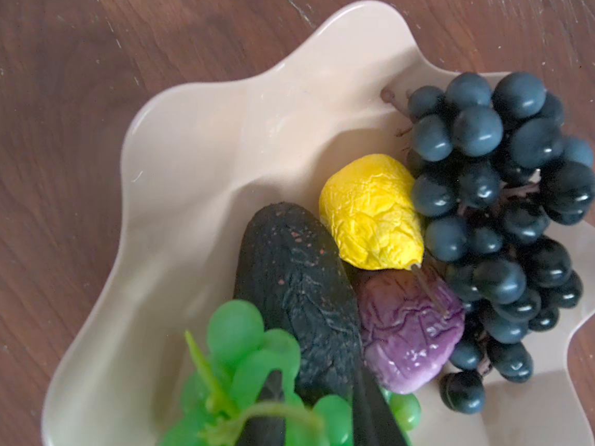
Input: If a person looks straight into the lens, is the thin green stem seen at [263, 412] on their left side relative to the yellow fruit seen at [370, 212]?
Output: No.
Input: Suppose the thin green stem seen at [263, 412] is moved to where the yellow fruit seen at [370, 212] now sits. Which way does it go in the image, left or right?
Output: Right.
